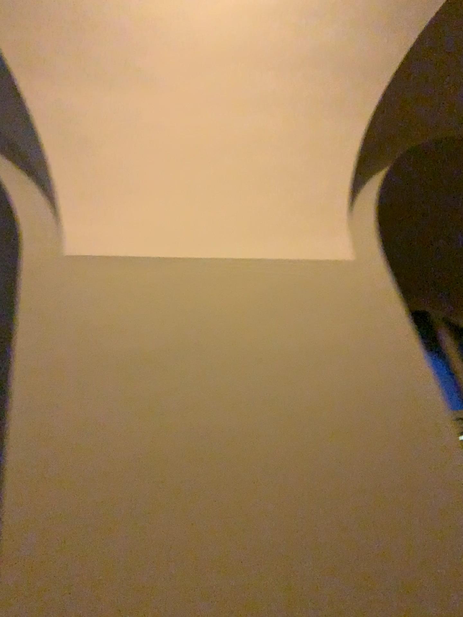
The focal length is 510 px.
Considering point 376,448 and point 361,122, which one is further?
point 361,122

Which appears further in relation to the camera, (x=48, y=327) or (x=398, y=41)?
(x=398, y=41)

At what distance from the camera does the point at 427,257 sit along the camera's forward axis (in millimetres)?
4031

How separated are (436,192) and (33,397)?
3.07 meters

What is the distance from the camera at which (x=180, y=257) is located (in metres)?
2.16

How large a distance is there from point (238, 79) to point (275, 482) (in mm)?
1811

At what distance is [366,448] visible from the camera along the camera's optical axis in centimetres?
183

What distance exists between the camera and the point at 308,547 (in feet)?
5.18

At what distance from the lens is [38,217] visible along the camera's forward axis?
2.09 m

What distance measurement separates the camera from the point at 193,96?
2.38m

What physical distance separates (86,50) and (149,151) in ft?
1.62

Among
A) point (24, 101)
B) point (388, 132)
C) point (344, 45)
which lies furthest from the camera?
point (388, 132)

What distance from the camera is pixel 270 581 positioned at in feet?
4.91

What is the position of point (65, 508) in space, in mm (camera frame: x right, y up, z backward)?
(-476, -595, -1479)

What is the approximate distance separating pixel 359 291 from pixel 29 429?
1.45 meters

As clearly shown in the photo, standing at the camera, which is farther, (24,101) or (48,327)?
(24,101)

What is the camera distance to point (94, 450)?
159 cm

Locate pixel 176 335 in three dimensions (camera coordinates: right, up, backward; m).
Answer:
(-0.20, -0.12, -1.92)

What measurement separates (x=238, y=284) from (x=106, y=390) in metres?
0.72

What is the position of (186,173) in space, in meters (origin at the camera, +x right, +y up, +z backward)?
(-0.20, 0.59, -2.33)

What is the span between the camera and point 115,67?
89.2 inches

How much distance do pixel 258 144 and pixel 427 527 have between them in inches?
69.5

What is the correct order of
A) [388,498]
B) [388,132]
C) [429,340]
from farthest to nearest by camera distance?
1. [429,340]
2. [388,132]
3. [388,498]
